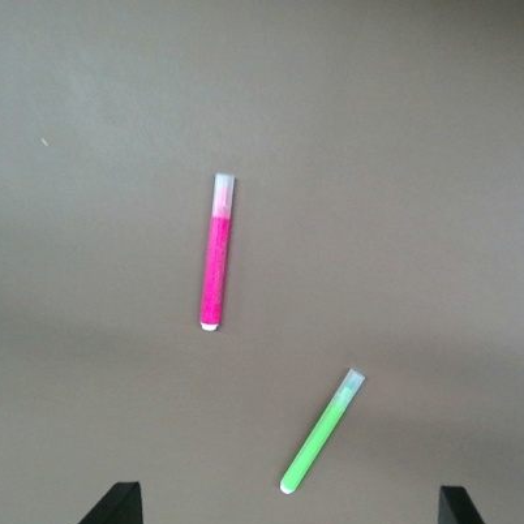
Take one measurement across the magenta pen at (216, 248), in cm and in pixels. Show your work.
Physical span ≈ 13.3 cm
Edges: (209, 330), (224, 175)
Apparent span = √((224 - 209)² + (330 - 175)²) = 156 px
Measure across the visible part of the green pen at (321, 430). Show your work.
Physical span ≈ 13.4 cm
Edges: (284, 491), (358, 373)
Apparent span = √((358 - 284)² + (491 - 373)²) = 139 px
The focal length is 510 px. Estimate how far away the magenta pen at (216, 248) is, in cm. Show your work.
Depth = focal length × physical span / apparent span = 510 × 13.3 / 156 = 43.5 cm
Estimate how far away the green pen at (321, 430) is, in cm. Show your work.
Depth = focal length × physical span / apparent span = 510 × 13.4 / 139 = 49.2 cm
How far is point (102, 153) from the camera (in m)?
0.423
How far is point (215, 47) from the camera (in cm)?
41.0
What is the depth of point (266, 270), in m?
0.441
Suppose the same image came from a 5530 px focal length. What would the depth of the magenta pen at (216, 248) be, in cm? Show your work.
Depth = focal length × physical span / apparent span = 5530 × 13.3 / 156 = 471.5 cm
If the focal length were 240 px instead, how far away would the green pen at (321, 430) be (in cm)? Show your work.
Depth = focal length × physical span / apparent span = 240 × 13.4 / 139 = 23.1 cm
